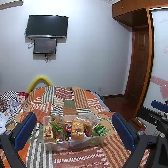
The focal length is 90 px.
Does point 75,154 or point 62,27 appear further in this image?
point 62,27

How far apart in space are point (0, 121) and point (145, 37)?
9.172 ft

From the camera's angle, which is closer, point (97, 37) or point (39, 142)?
point (39, 142)

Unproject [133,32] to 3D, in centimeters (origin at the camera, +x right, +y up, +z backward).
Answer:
(136.3, 136.7, -191.2)

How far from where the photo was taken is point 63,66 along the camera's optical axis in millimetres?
1644

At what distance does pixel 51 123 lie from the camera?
28.5 cm

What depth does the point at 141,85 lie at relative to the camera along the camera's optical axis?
6.063ft

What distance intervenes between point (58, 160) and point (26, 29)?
179.1cm

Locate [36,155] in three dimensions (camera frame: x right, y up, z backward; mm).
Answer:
(-171, -272, -230)

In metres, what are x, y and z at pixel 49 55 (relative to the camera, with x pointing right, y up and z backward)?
(-0.593, 0.510, -1.485)

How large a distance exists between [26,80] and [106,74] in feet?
5.575

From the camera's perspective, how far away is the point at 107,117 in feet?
1.771

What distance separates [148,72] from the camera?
1.124 m

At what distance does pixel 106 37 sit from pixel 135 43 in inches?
33.04

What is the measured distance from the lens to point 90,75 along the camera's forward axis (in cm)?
192.8

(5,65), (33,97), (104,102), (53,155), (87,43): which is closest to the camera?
(53,155)

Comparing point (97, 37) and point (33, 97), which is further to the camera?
point (97, 37)

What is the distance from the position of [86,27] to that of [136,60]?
141.9 cm

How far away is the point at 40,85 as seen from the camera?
1.546 m

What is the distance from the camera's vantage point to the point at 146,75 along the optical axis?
1152 millimetres

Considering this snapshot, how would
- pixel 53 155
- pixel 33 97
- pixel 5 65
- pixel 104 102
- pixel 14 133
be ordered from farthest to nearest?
pixel 104 102
pixel 5 65
pixel 33 97
pixel 53 155
pixel 14 133

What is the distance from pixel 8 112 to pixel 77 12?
6.510 ft

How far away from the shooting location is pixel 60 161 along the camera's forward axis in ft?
0.766
